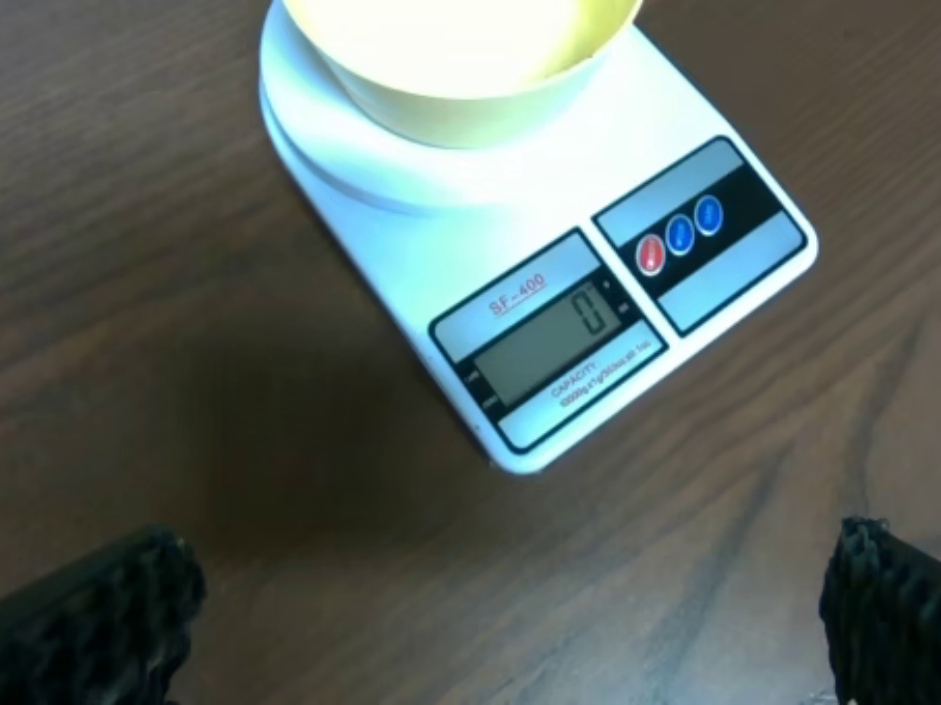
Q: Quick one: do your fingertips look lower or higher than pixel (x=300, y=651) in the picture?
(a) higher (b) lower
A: (a)
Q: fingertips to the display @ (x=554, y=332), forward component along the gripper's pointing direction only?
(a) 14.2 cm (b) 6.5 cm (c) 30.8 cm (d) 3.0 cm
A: (a)
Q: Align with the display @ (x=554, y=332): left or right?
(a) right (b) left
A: (a)
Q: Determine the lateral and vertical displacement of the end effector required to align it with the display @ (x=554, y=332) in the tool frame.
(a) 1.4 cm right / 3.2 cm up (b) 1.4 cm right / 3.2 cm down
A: (b)
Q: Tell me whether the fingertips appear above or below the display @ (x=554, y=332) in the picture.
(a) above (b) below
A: (b)
